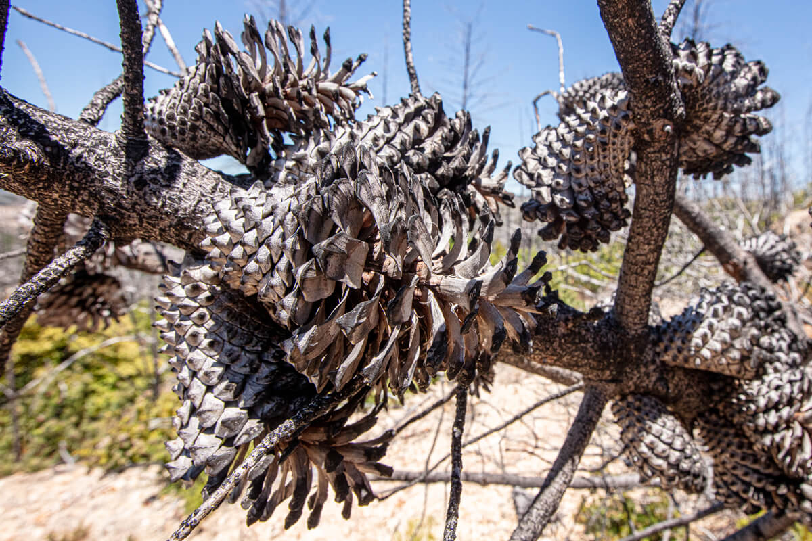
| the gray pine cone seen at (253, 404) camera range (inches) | 7 |
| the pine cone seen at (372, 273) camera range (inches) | 6 |
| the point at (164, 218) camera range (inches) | 8 |
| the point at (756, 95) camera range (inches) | 9 |
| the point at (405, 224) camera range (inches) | 6 |
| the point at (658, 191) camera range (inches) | 9 |
